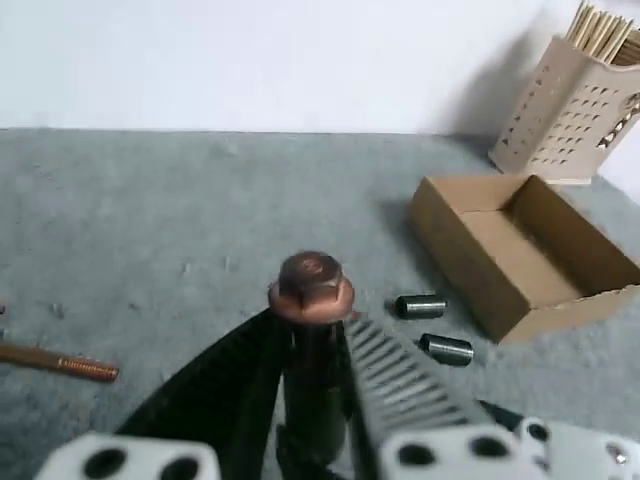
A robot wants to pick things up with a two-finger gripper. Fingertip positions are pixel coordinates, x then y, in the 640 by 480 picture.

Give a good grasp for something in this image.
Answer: [[410, 292], [429, 331]]

